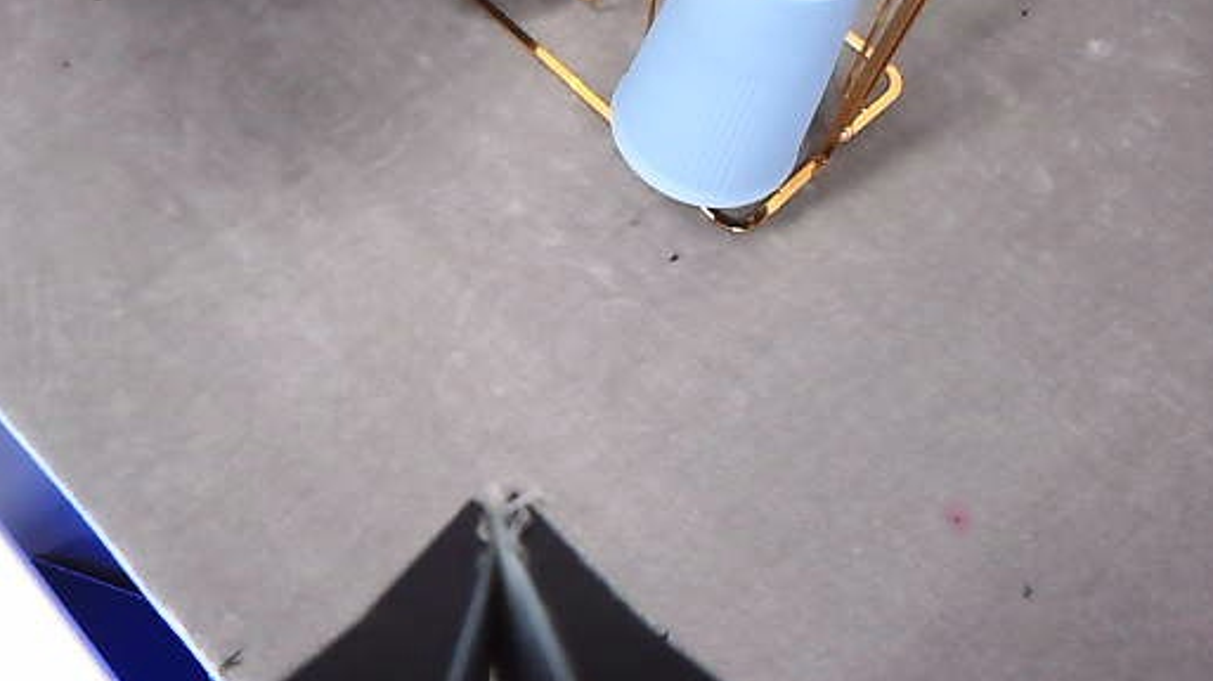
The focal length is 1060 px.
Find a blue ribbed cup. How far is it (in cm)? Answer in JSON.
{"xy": [717, 95], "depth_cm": 39.0}
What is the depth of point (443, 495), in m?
0.426
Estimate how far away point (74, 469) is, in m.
0.417
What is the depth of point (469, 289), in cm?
46.3
